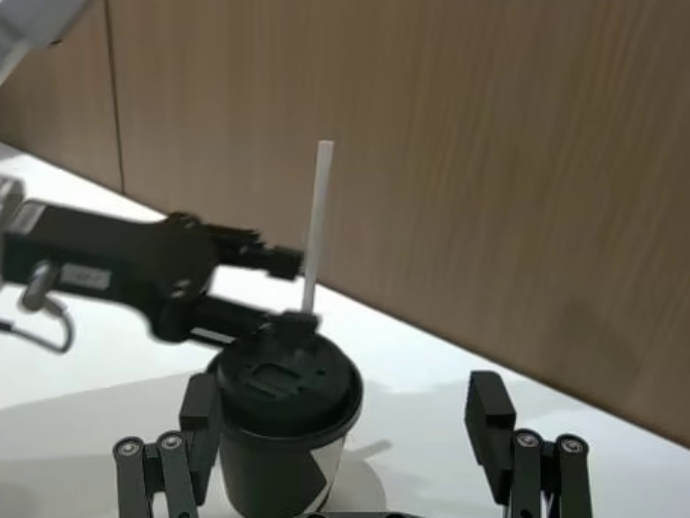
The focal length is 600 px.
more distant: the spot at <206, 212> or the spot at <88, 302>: the spot at <206, 212>
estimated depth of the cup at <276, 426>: 0.293 m
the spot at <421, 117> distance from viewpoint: 0.488 m
